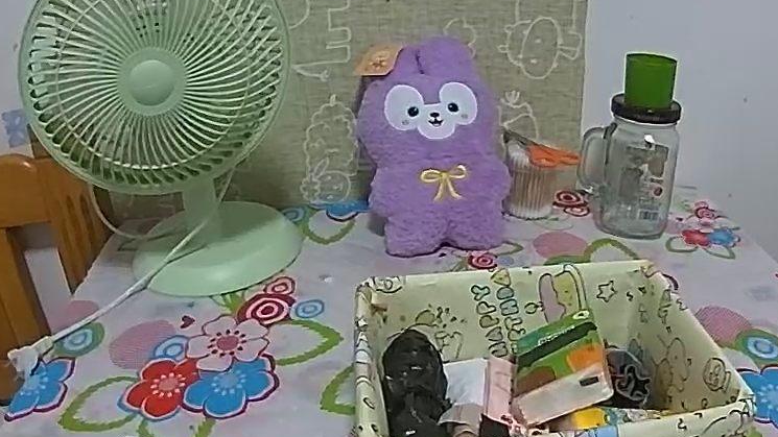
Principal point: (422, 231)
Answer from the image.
What are the coordinates, in mm, of the purple plush toy in a camera-centered frame with axes x right, y forward, z up?
Answer:
(-9, 610, 139)
